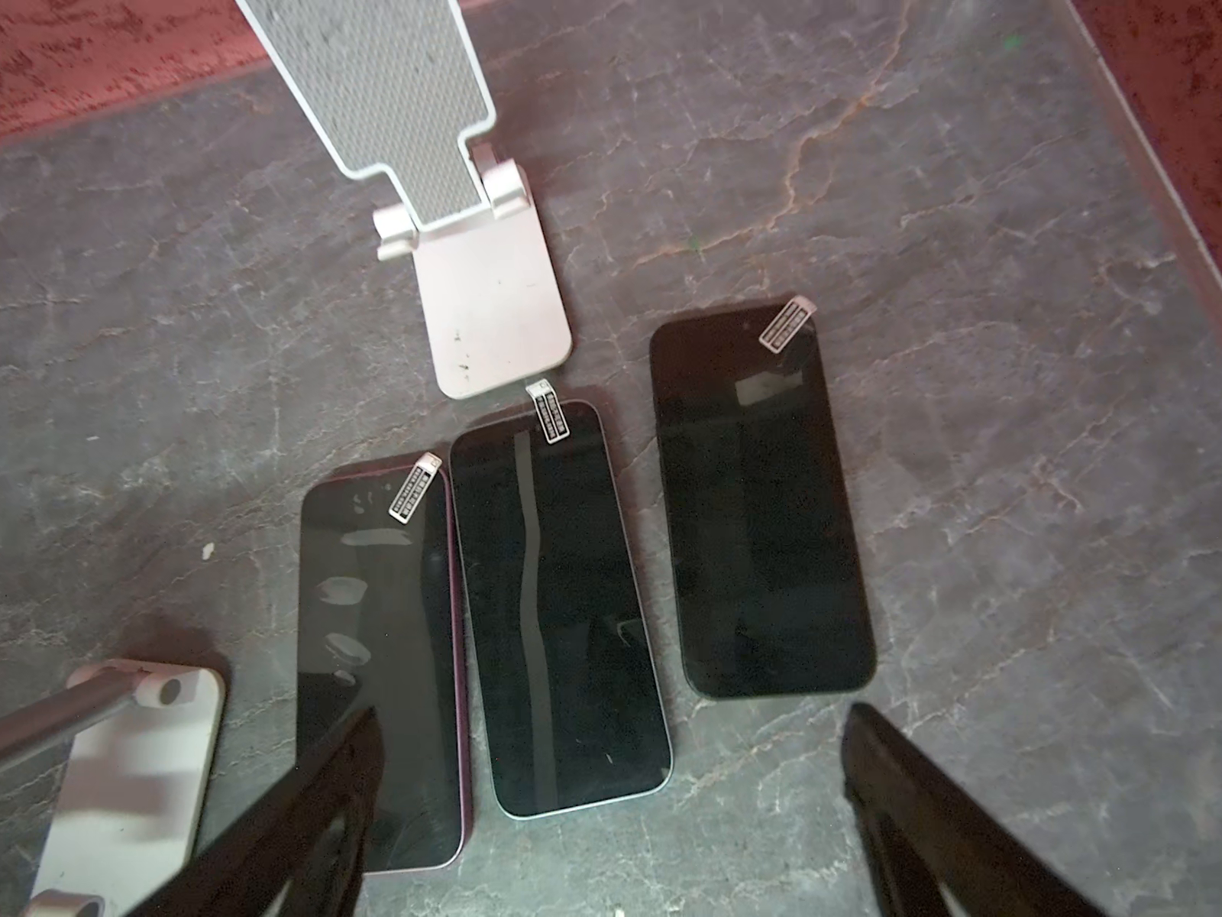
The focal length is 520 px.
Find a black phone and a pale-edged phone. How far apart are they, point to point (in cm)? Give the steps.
Black phone: at (760, 509), depth ≈ 21.0 cm
Pale-edged phone: at (561, 610), depth ≈ 20.9 cm
Gap across the image ≈ 8.9 cm
Depth gap = 21.0 − 20.9 = 0.1 cm
Distance = √(gap across the image² + depth gap²) = √(8.9² + 0.1²) = 8.9 cm
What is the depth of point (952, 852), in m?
0.066
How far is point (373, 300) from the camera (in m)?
0.269
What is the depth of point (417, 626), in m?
0.215
